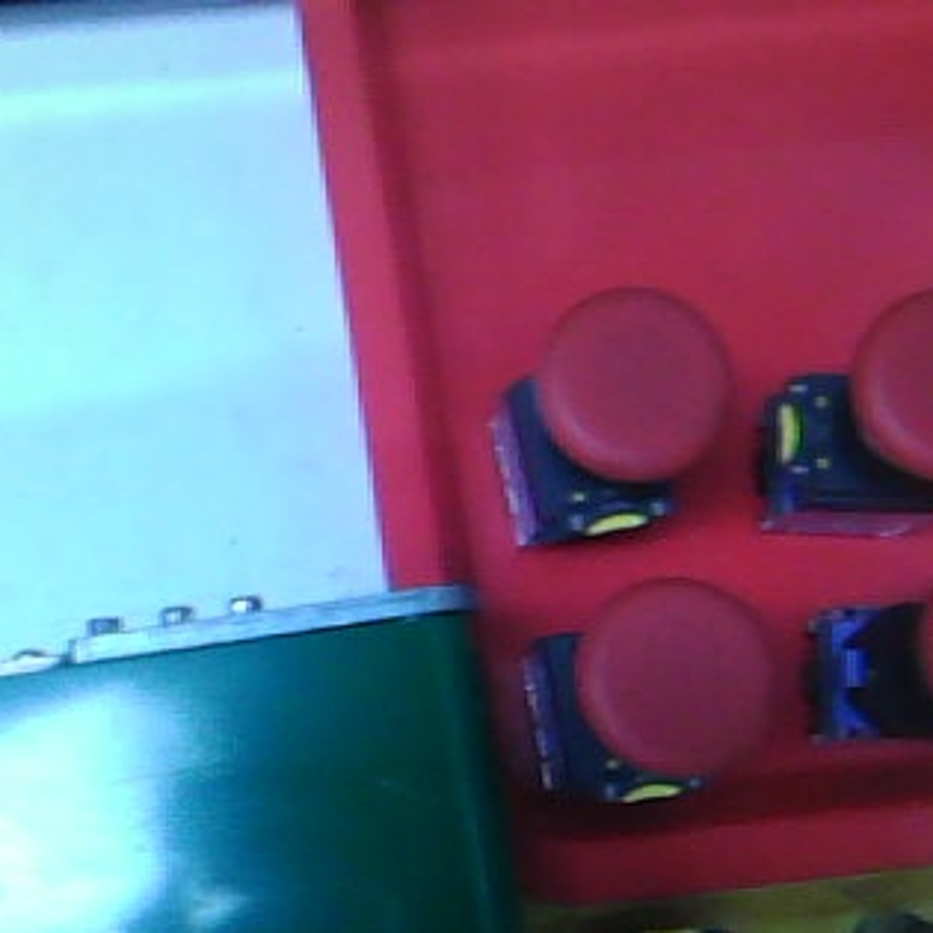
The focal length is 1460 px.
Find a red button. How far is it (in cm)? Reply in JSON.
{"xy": [638, 371], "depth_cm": 28.2}
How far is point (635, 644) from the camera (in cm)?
27.3
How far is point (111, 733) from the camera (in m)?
0.28
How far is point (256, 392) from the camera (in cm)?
35.8
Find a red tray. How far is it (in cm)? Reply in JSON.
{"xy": [795, 164], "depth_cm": 36.7}
